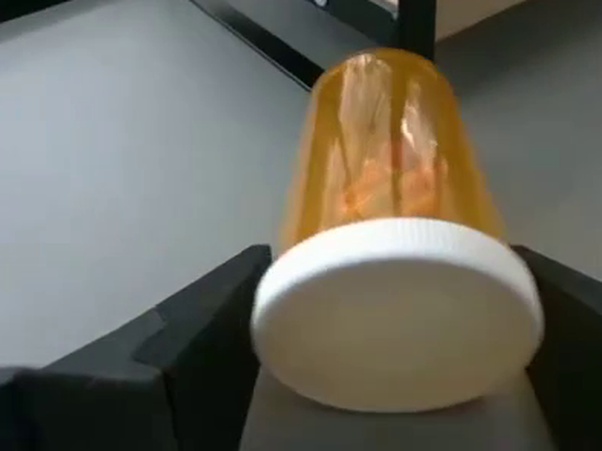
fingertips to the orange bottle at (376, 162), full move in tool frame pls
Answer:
Go 0.4cm to the left, 2.8cm up and 1.2cm back.
